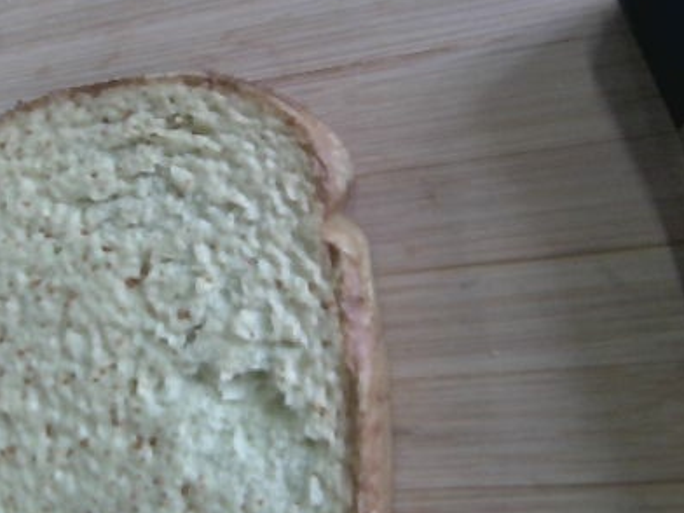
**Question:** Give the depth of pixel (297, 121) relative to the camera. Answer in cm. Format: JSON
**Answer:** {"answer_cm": 16.3}

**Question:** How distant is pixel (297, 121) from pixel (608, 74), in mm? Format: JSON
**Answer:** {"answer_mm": 64}

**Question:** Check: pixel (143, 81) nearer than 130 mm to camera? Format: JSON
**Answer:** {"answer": false}

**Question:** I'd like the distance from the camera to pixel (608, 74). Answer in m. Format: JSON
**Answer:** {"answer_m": 0.168}

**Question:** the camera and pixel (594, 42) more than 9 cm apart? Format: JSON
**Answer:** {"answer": true}

